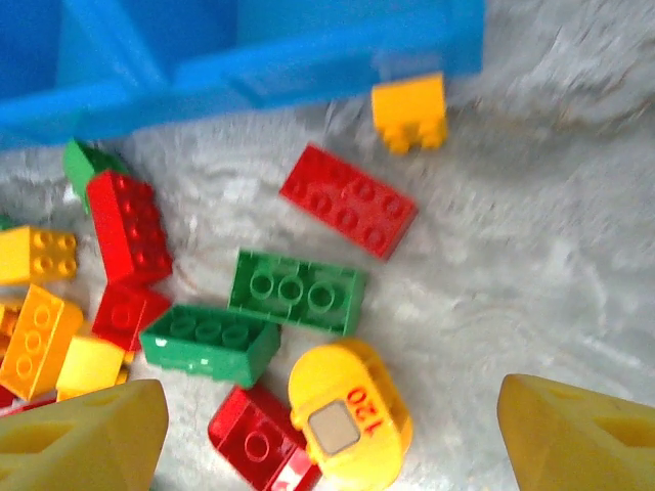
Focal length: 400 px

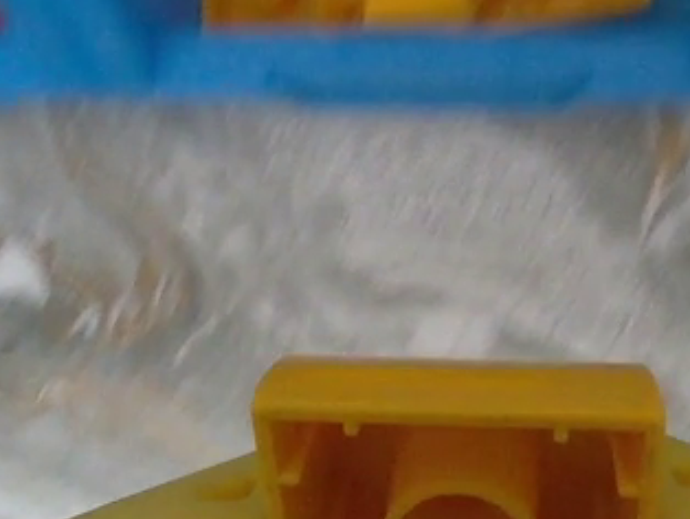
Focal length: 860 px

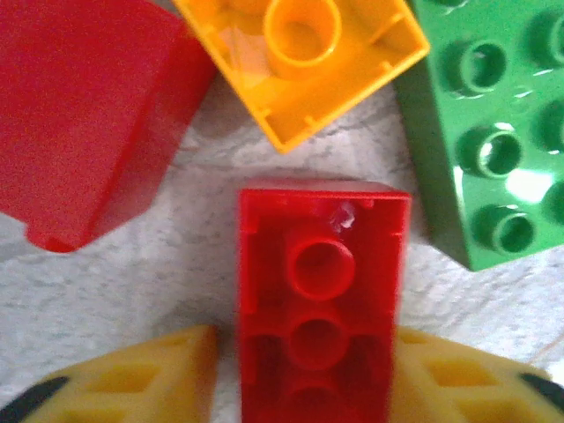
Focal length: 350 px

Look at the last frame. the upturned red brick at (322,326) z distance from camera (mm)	73
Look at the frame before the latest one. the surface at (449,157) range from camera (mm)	249
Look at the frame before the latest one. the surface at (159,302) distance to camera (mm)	266
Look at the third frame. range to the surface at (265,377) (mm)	76
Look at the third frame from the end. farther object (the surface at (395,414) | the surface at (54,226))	surface at (54,226)
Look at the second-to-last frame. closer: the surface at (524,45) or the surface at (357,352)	surface at (524,45)
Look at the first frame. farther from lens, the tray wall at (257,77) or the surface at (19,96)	surface at (19,96)
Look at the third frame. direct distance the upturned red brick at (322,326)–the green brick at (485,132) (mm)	50
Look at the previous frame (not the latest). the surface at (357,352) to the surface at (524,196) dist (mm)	67
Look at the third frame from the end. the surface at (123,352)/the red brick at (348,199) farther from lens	surface at (123,352)
